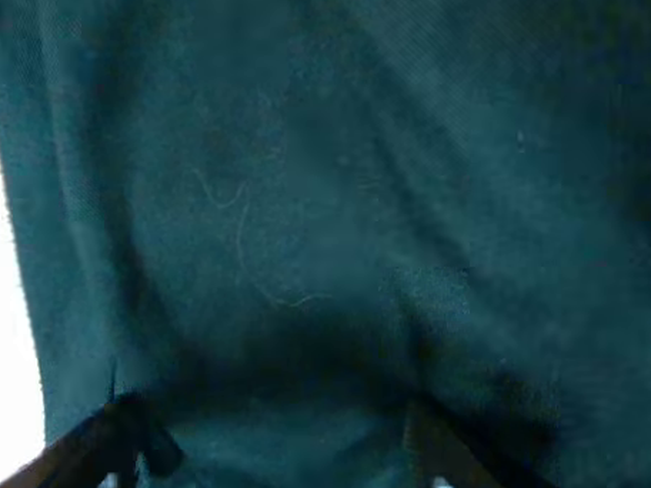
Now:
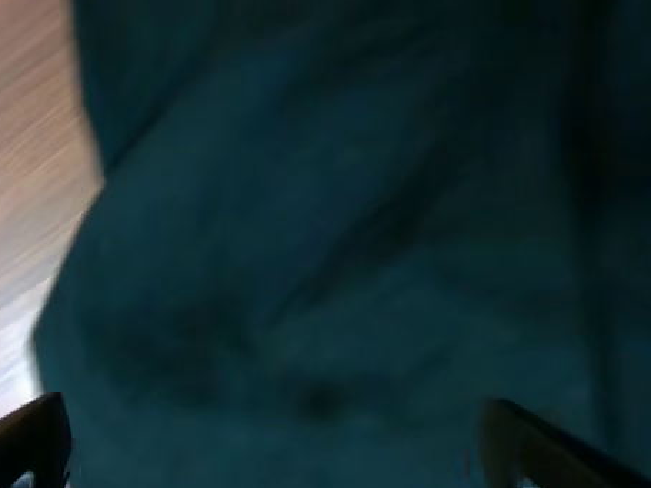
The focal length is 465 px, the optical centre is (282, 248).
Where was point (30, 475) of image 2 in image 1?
on the gripper
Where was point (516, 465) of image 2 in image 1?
on the gripper
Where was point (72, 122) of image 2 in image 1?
out of view
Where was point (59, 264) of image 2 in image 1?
out of view
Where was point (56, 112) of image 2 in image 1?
out of view
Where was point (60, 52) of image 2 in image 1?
out of view
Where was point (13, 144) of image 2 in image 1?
out of view
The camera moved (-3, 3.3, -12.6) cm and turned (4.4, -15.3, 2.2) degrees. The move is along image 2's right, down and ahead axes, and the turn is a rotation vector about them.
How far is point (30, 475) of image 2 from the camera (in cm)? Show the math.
In image 1: it moves with the camera, so can't triangulate
Estimated depth ≈ 8.0 cm
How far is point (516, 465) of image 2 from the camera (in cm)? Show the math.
In image 1: it moves with the camera, so can't triangulate
Estimated depth ≈ 8.1 cm
